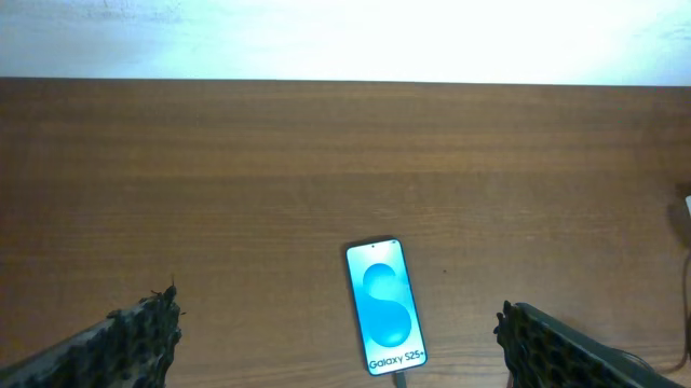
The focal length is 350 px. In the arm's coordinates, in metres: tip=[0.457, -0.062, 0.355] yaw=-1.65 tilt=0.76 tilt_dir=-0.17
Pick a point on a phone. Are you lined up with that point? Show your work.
Phone: at (382, 292)
Where the gripper would land if it went straight down: (317, 305)
Error right in the picture ≈ 0.082 m
Error up in the picture ≈ 0.018 m
Picture right, in the arm's axes = (cos(yaw), sin(yaw)) = (cos(-1.65), sin(-1.65)) = (-0.079, -0.997)
Picture up, in the arm's axes = (-sin(yaw), cos(yaw)) = (0.997, -0.079)
Move = error right × picture right + error up × picture up = 0.082 × (-0.079, -0.997) + 0.018 × (0.997, -0.079) = (0.011, -0.083) m
Target = tip + move = (0.457, -0.062) + (0.011, -0.083) = (0.468, -0.145) m
Distance to move = √(0.011² + (-0.083)²) = 0.084 m
Lined up (within 0.02 m)? 0.084 ≥ 0.02, so no
